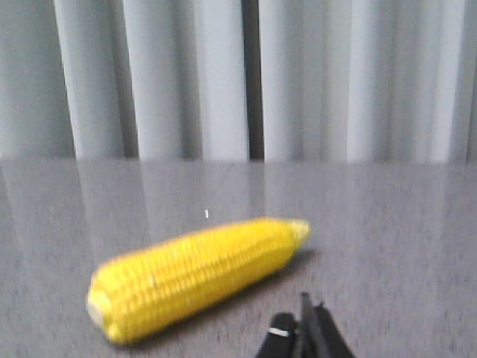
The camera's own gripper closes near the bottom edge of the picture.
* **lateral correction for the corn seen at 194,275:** left
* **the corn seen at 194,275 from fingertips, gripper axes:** left: 2.7 inches, down: 3.6 inches, forward: 8.1 inches
